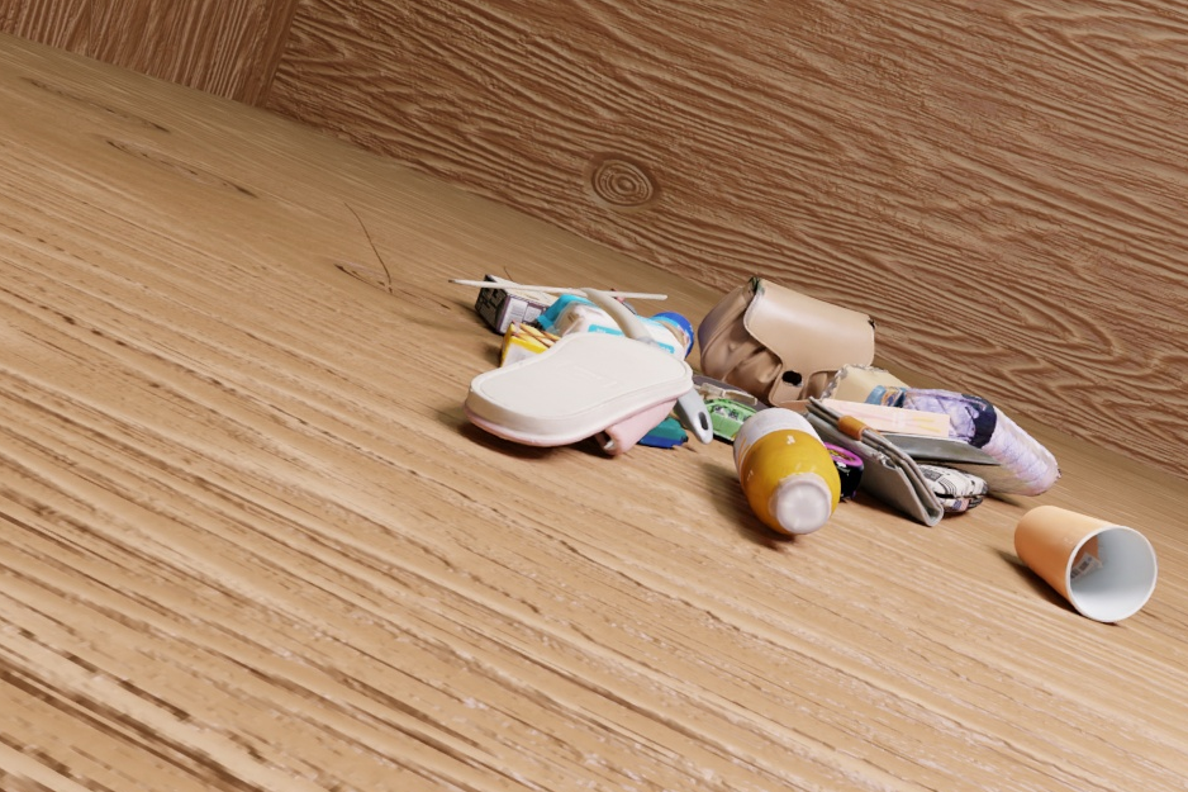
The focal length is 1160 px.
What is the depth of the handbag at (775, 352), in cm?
136.9
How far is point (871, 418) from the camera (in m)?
1.181
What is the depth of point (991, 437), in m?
1.289
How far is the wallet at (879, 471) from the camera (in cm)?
105.1
